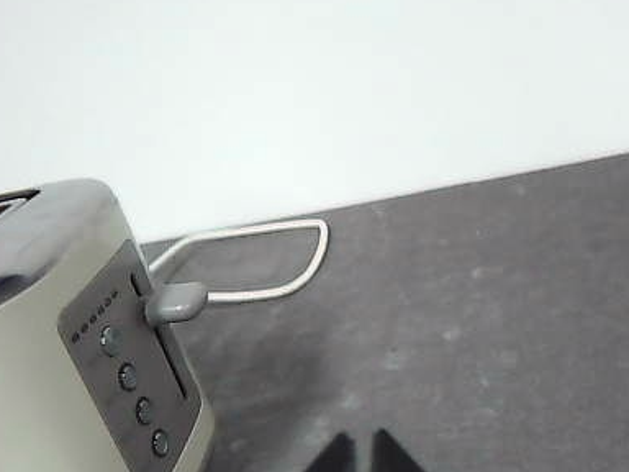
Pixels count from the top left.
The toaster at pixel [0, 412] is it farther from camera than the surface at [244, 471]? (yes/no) No.
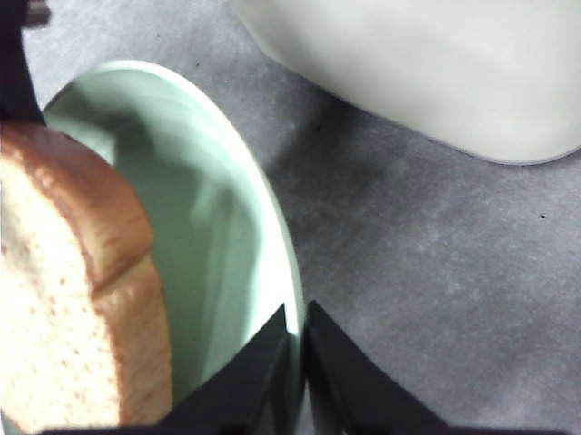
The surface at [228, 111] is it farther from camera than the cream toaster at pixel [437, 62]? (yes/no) Yes.
